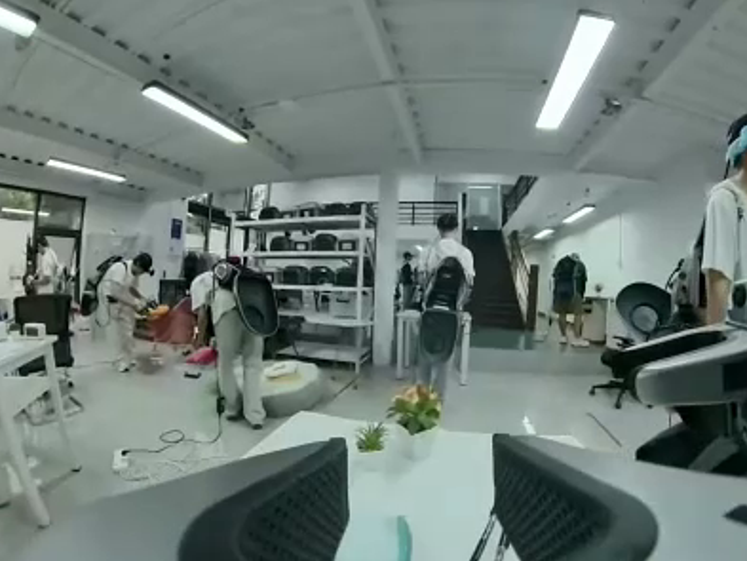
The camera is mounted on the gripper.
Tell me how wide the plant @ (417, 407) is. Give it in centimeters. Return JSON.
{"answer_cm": 9.2}
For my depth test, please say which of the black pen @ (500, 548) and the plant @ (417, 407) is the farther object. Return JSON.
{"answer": "plant"}
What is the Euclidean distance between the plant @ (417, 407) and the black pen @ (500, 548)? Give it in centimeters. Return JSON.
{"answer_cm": 28.1}
